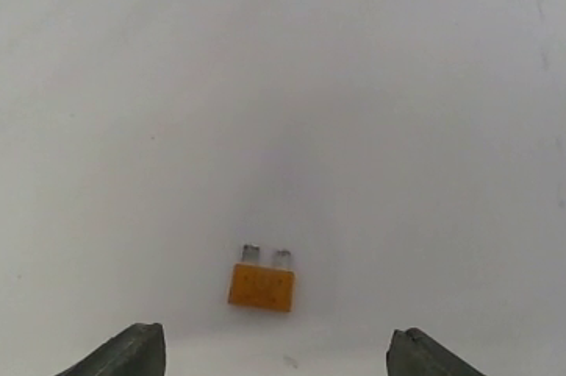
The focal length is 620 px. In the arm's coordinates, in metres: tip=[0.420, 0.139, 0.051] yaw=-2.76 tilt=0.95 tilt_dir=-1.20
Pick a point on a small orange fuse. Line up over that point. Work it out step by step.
Small orange fuse: pixel (260, 286)
Spot straight below the gripper: (266, 334)
Gap right in the image ~ -0.002 m
Gap up in the image ~ 0.015 m
Image right, in the arm's axes = (cos(yaw), sin(yaw)) = (cos(-2.76), sin(-2.76)) = (-0.928, -0.372)
Image up, in the arm's axes = (-sin(yaw), cos(yaw)) = (0.372, -0.928)
Move = gap right * image right + gap up * image up = -0.002 * (-0.928, -0.372) + 0.015 * (0.372, -0.928) = (0.007, -0.013) m
Goal = tip + move = (0.420, 0.139) + (0.007, -0.013) = (0.427, 0.126) m
Length of the move = sqrt(0.007**2 + (-0.013)**2) = 0.015 m
Lined up before moving (within 0.02 m)? 0.015 < 0.02, so yes
